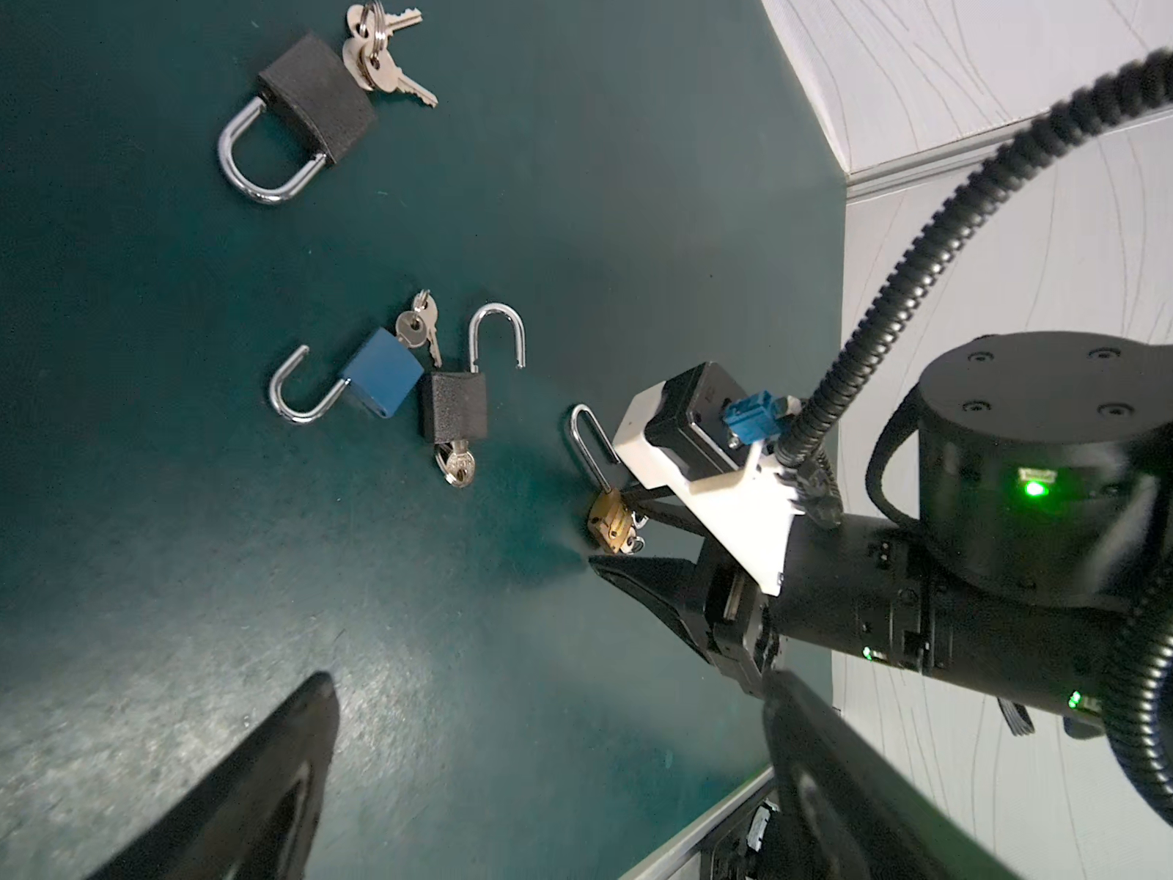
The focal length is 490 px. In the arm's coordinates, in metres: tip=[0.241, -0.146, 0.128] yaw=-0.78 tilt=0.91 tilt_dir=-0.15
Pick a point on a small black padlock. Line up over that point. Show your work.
Small black padlock: at (454, 408)
Going straight down, the gripper lands at: (294, 579)
Offset right in the picture ≈ 0.061 m
Offset up in the picture ≈ 0.059 m
Picture right, in the arm's axes = (cos(yaw), sin(yaw)) = (cos(-0.78), sin(-0.78)) = (0.711, -0.703)
Picture up, in the arm's axes = (-sin(yaw), cos(yaw)) = (0.703, 0.711)
Move = offset right × picture right + offset up × picture up = 0.061 × (0.711, -0.703) + 0.059 × (0.703, 0.711) = (0.085, -0.001) m
Target = tip + move = (0.241, -0.146) + (0.085, -0.001) = (0.326, -0.147) m
Length of the move = √(0.085² + (-0.001)²) = 0.085 m
Lined up already (within 0.02 m)? 0.085 ≥ 0.02, so no
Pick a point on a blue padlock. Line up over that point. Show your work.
Blue padlock: at (383, 372)
Going straight down, the gripper lands at: (294, 579)
Offset right in the picture ≈ 0.028 m
Offset up in the picture ≈ 0.071 m
Picture right, in the arm's axes = (cos(yaw), sin(yaw)) = (cos(-0.78), sin(-0.78)) = (0.711, -0.703)
Picture up, in the arm's axes = (-sin(yaw), cos(yaw)) = (0.703, 0.711)
Move = offset right × picture right + offset up × picture up = 0.028 × (0.711, -0.703) + 0.071 × (0.703, 0.711) = (0.070, 0.031) m
Target = tip + move = (0.241, -0.146) + (0.070, 0.031) = (0.311, -0.115) m
Length of the move = √(0.070² + 0.031²) = 0.077 m
Lined up already (within 0.02 m)? 0.077 ≥ 0.02, so no
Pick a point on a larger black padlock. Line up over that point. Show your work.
Larger black padlock: at (317, 100)
Going straight down, the gripper lands at: (294, 579)
Offset right in the picture ≈ 0.002 m
Offset up in the picture ≈ 0.158 m
Picture right, in the arm's axes = (cos(yaw), sin(yaw)) = (cos(-0.78), sin(-0.78)) = (0.711, -0.703)
Picture up, in the arm's axes = (-sin(yaw), cos(yaw)) = (0.703, 0.711)
Move = offset right × picture right + offset up × picture up = 0.002 × (0.711, -0.703) + 0.158 × (0.703, 0.711) = (0.112, 0.111) m
Target = tip + move = (0.241, -0.146) + (0.112, 0.111) = (0.353, -0.035) m
Length of the move = √(0.112² + 0.111²) = 0.158 m
Lined up already (within 0.02 m)? 0.158 ≥ 0.02, so no
